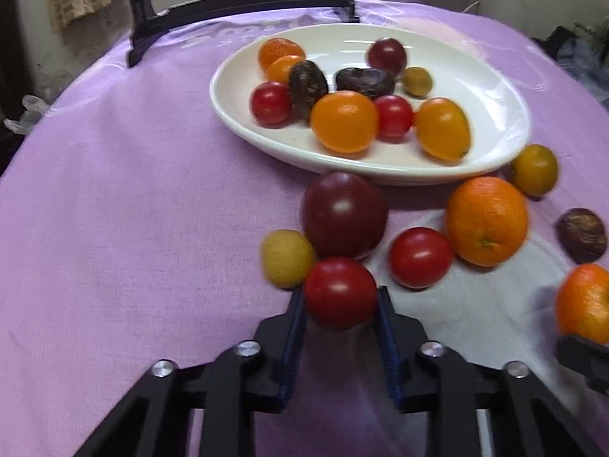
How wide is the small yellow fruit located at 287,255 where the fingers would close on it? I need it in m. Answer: roughly 0.023 m
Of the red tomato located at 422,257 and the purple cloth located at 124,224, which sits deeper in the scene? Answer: the purple cloth
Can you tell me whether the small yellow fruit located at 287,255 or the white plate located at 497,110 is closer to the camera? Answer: the small yellow fruit
